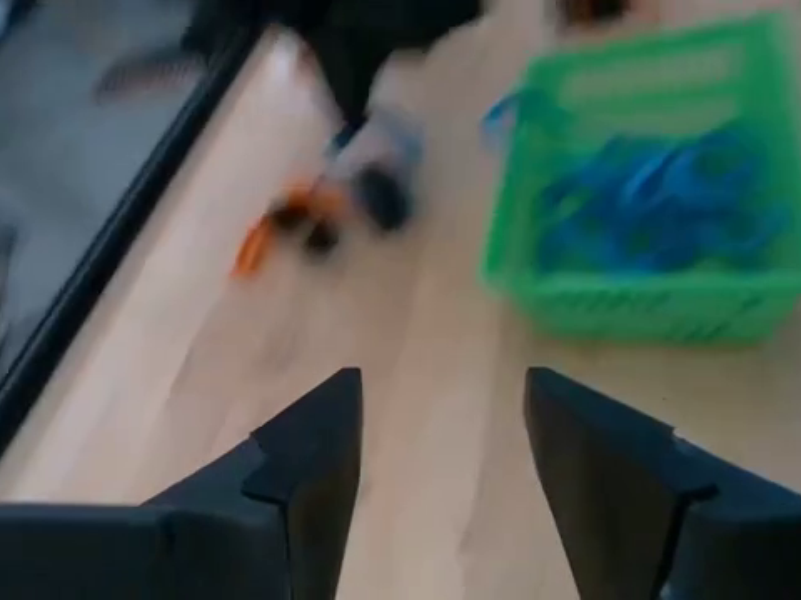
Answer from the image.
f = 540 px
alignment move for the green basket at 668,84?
Jog 4.7 inches right and 2.7 inches up.
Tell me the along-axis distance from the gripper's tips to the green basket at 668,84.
It's 7.4 inches.
